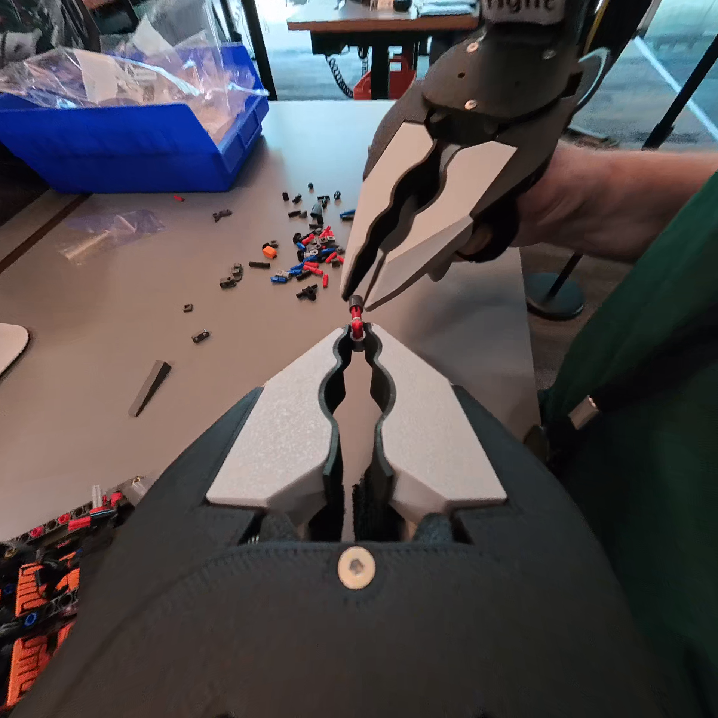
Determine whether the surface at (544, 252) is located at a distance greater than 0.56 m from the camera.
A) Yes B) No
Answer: A) Yes
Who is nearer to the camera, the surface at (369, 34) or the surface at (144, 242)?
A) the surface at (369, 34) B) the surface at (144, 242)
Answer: B) the surface at (144, 242)
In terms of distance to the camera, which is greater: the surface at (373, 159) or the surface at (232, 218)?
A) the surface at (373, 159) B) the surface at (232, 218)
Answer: B) the surface at (232, 218)
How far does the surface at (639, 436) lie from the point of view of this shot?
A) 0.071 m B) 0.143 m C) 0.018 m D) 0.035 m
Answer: B) 0.143 m
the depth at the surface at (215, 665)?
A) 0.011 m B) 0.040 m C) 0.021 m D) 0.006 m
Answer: B) 0.040 m
